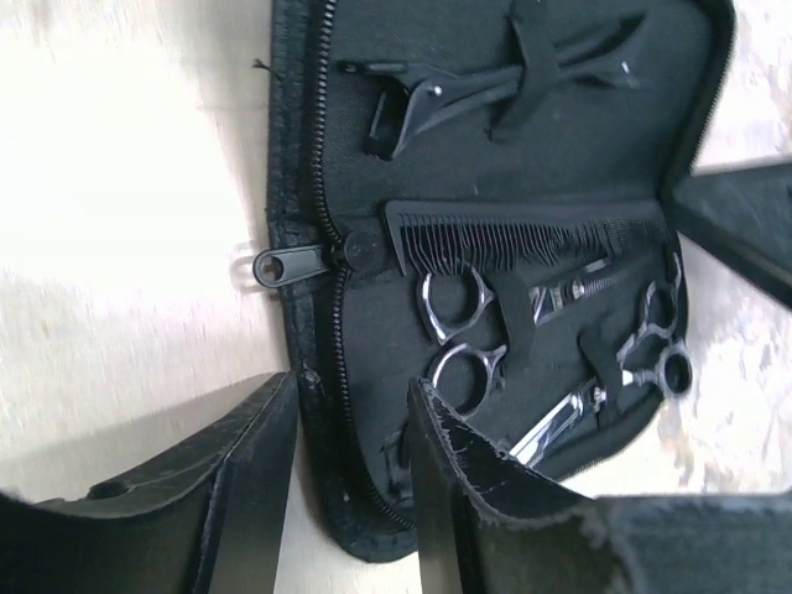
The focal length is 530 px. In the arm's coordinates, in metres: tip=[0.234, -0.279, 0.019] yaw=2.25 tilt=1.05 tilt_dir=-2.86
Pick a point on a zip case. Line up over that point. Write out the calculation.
Zip case: at (489, 123)
Going straight down, the gripper lands at: (343, 387)
Gap right in the image ≈ 0.052 m
Gap up in the image ≈ 0.089 m
Image right, in the arm's axes = (cos(yaw), sin(yaw)) = (cos(2.25), sin(2.25)) = (-0.628, 0.778)
Image up, in the arm's axes = (-sin(yaw), cos(yaw)) = (-0.778, -0.628)
Move = gap right × image right + gap up × image up = 0.052 × (-0.628, 0.778) + 0.089 × (-0.778, -0.628) = (-0.102, -0.015) m
New position = tip + move = (0.234, -0.279) + (-0.102, -0.015) = (0.132, -0.294) m
Distance to move = √((-0.102)² + (-0.015)²) = 0.103 m
Lined up already (within 0.02 m)? 0.103 ≥ 0.02, so no
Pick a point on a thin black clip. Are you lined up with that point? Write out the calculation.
Thin black clip: at (427, 95)
Going straight down, the gripper lands at: (343, 387)
Gap right in the image ≈ 0.021 m
Gap up in the image ≈ 0.088 m
Image right, in the arm's axes = (cos(yaw), sin(yaw)) = (cos(2.25), sin(2.25)) = (-0.628, 0.778)
Image up, in the arm's axes = (-sin(yaw), cos(yaw)) = (-0.778, -0.628)
Move = gap right × image right + gap up × image up = 0.021 × (-0.628, 0.778) + 0.088 × (-0.778, -0.628) = (-0.082, -0.039) m
New position = tip + move = (0.234, -0.279) + (-0.082, -0.039) = (0.152, -0.318) m
Distance to move = √((-0.082)² + (-0.039)²) = 0.091 m
Lined up (within 0.02 m)? 0.091 ≥ 0.02, so no
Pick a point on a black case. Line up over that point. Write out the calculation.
Black case: at (599, 151)
Going straight down, the gripper lands at: (343, 387)
Gap right in the image ≈ 0.118 m
Gap up in the image ≈ 0.094 m
Image right, in the arm's axes = (cos(yaw), sin(yaw)) = (cos(2.25), sin(2.25)) = (-0.628, 0.778)
Image up, in the arm's axes = (-sin(yaw), cos(yaw)) = (-0.778, -0.628)
Move = gap right × image right + gap up × image up = 0.118 × (-0.628, 0.778) + 0.094 × (-0.778, -0.628) = (-0.147, 0.033) m
New position = tip + move = (0.234, -0.279) + (-0.147, 0.033) = (0.087, -0.246) m
Distance to move = √((-0.147)² + 0.033²) = 0.151 m
Lined up already (within 0.02 m)? 0.151 ≥ 0.02, so no
